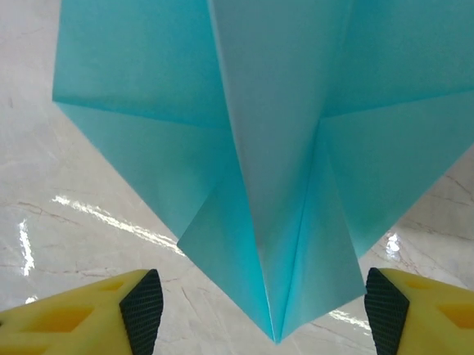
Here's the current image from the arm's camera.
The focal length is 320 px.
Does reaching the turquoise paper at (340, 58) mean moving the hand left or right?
right
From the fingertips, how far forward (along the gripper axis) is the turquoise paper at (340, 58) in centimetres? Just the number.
2.6
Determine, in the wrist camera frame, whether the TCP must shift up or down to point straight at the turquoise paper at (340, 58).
up
